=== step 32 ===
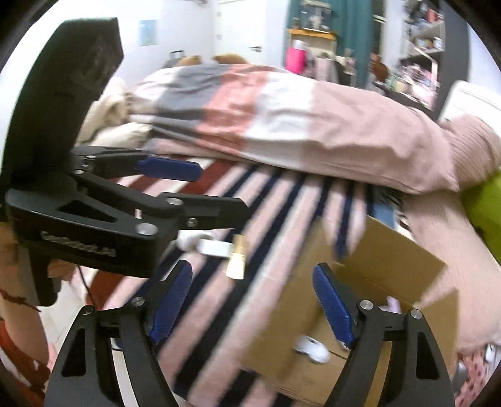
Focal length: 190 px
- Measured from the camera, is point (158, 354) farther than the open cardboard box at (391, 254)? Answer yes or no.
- yes
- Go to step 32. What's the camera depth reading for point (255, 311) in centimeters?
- From where the picture was taken, point (255, 311) is about 27.0 cm away.
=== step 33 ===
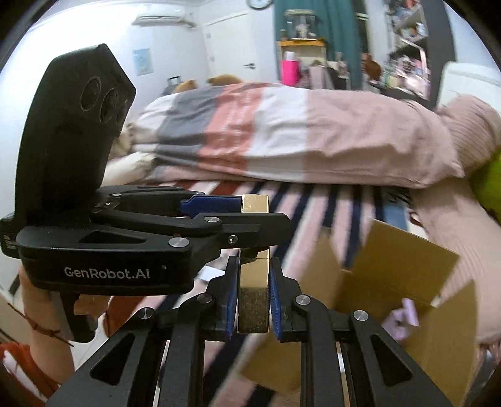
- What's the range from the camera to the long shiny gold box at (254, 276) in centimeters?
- In camera coordinates, the long shiny gold box at (254, 276) has a depth of 10.1 cm.
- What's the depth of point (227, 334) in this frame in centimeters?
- Point (227, 334) appears at a camera distance of 6.2 cm.
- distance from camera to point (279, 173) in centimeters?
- In this image, the depth of point (279, 173) is roughly 51.0 cm.
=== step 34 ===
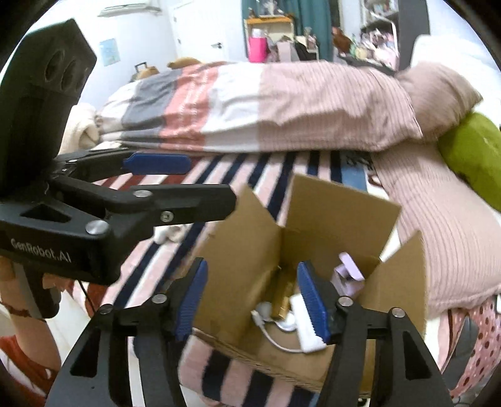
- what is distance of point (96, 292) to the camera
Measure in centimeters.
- Measured from the camera, point (96, 292) is 28.6 cm away.
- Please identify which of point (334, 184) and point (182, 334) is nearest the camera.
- Of the two, point (334, 184) and point (182, 334), the one nearest the camera is point (182, 334).
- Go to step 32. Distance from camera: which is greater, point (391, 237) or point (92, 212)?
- From the camera's viewpoint, the farther of point (391, 237) and point (92, 212) is point (391, 237).
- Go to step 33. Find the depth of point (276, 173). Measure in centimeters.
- Relative to the camera, point (276, 173) sits at a depth of 51.2 cm.
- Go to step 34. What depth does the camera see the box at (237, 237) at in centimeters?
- The box at (237, 237) lies at roughly 18.7 cm from the camera.
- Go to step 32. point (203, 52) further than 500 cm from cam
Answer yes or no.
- no
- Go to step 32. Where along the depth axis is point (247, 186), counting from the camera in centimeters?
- The distance from the camera to point (247, 186) is 48.4 cm.
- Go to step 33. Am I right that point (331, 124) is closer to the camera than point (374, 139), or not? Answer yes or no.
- no
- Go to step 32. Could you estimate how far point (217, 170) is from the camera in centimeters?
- Point (217, 170) is at a depth of 53.0 cm.
